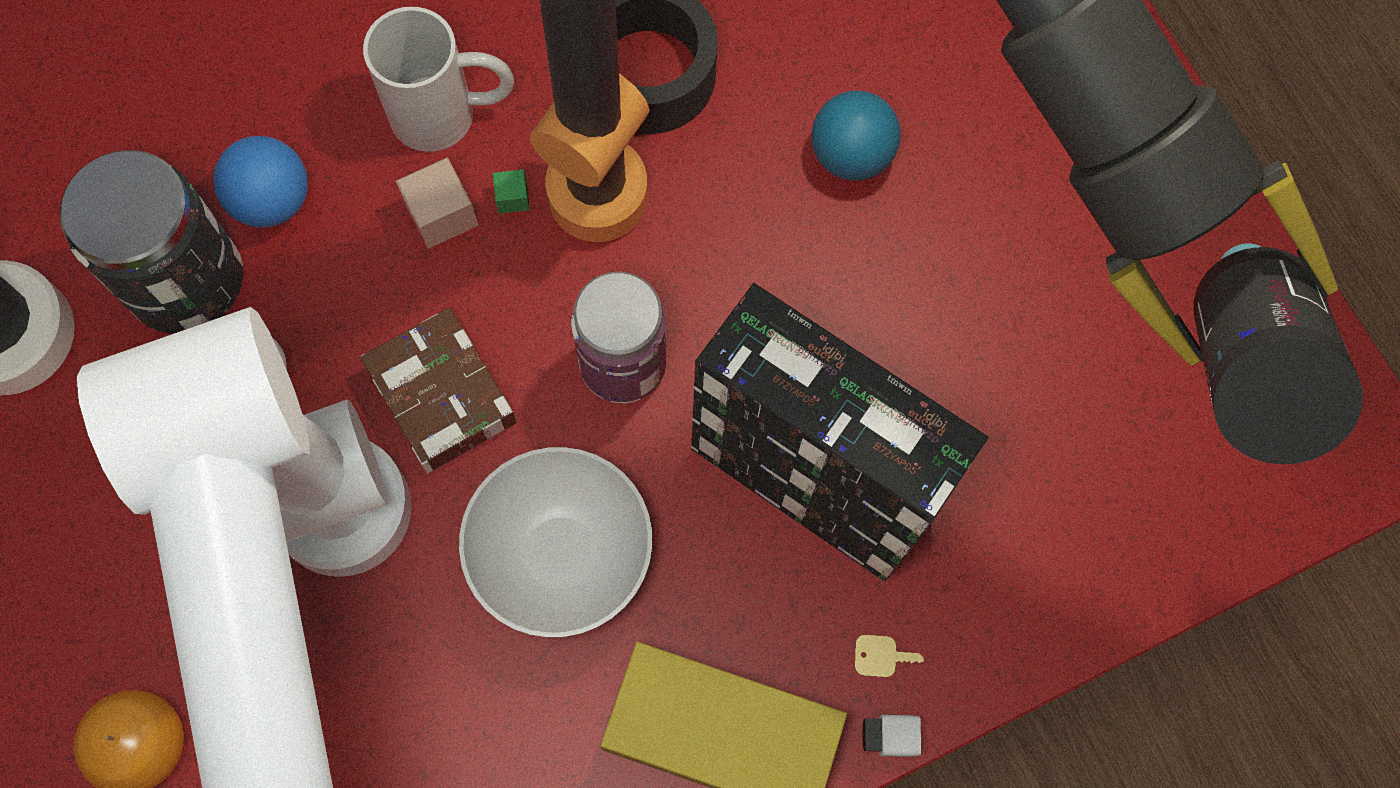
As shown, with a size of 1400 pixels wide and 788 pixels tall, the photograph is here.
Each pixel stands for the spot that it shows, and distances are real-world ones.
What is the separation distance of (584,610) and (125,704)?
0.302 metres

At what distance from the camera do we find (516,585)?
1026 mm

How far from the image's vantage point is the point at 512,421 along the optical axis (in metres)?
1.060

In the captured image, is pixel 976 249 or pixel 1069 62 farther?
pixel 976 249

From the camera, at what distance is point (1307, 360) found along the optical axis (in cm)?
66.5

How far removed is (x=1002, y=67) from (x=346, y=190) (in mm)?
518

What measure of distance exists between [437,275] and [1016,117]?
46.2 centimetres

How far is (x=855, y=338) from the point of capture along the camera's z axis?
1.093 meters

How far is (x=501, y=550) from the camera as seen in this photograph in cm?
103.1

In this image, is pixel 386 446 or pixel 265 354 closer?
pixel 265 354

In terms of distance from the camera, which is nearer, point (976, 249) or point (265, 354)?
point (265, 354)

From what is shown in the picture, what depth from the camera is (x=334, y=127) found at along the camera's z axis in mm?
1137

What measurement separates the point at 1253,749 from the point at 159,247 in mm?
1481

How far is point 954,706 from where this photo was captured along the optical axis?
1015 millimetres

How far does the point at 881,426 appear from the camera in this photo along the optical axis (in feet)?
2.825

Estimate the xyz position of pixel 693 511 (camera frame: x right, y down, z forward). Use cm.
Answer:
(-0.5, 8.4, 105.2)

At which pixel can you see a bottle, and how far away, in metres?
(1274, 357), 0.667 metres

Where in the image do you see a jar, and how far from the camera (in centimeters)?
[620,337], 97.3 centimeters

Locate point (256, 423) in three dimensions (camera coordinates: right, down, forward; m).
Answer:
(-0.195, 0.013, 0.650)
